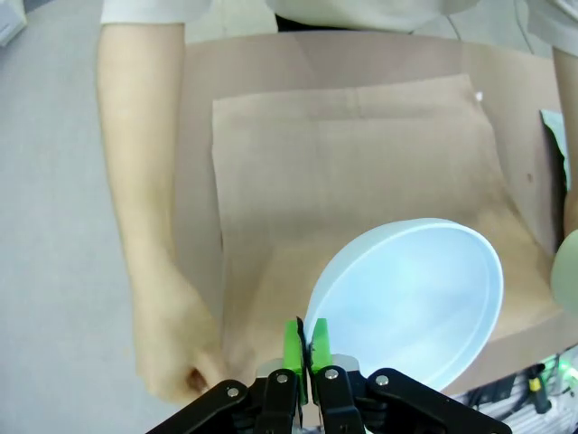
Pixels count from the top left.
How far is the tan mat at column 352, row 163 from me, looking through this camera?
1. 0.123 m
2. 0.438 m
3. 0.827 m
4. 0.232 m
2
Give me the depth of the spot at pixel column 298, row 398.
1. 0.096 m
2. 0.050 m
1
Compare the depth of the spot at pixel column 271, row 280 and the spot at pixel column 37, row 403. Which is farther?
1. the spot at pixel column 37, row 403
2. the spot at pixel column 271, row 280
1
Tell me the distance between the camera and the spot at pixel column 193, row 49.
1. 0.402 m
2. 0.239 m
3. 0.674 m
1
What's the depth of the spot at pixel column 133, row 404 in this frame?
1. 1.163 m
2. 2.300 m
1
